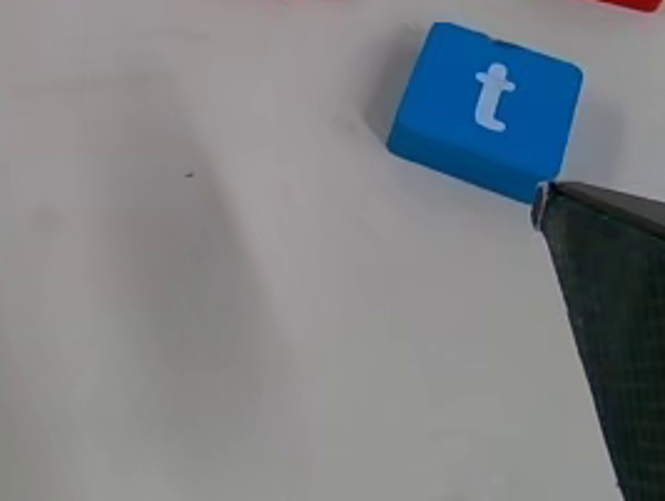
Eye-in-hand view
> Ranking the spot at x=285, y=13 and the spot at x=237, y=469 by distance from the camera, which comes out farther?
the spot at x=285, y=13
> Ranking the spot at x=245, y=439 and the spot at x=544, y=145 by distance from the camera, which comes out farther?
the spot at x=544, y=145
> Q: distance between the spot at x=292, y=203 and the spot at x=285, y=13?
4.8 cm
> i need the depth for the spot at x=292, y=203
18.9 cm
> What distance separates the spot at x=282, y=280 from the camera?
18.1 cm
